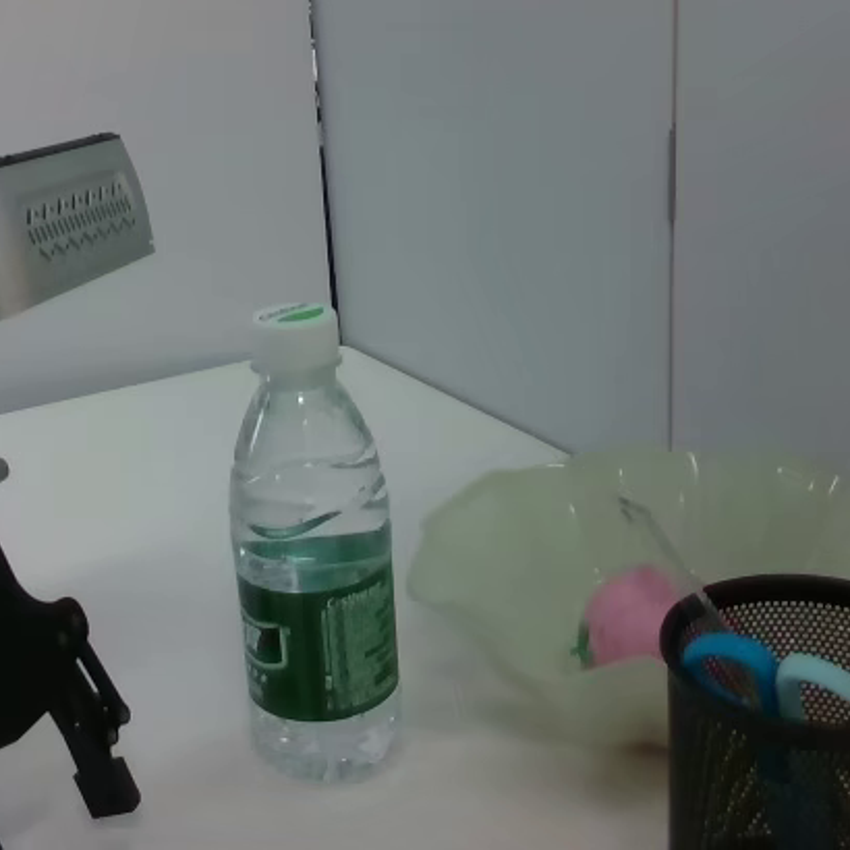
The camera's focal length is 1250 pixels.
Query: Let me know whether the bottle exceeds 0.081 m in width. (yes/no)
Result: no
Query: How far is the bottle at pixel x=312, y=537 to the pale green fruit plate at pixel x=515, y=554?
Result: 0.161 m
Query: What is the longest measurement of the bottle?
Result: 0.181 m
